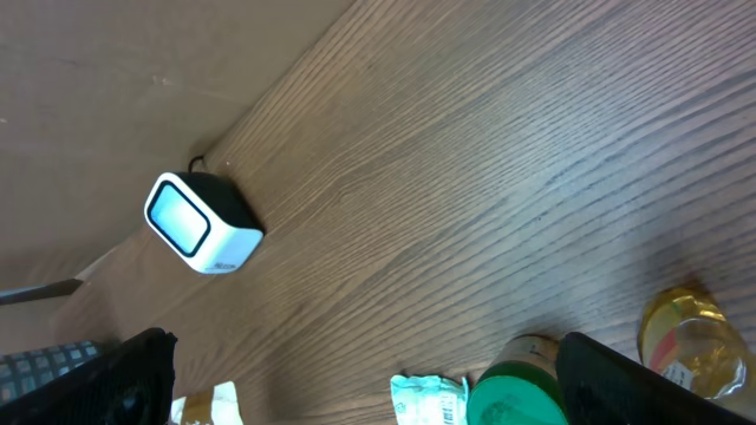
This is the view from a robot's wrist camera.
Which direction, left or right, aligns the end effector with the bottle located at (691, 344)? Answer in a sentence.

Relative to the end effector, the bottle located at (691, 344) falls on the right.

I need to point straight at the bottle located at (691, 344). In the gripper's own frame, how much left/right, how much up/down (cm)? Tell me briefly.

Move 16.9 centimeters right and 7.8 centimeters down.

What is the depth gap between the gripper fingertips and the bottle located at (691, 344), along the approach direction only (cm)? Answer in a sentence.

The along-axis distance from the fingertips to the bottle located at (691, 344) works out to 8.4 centimeters.

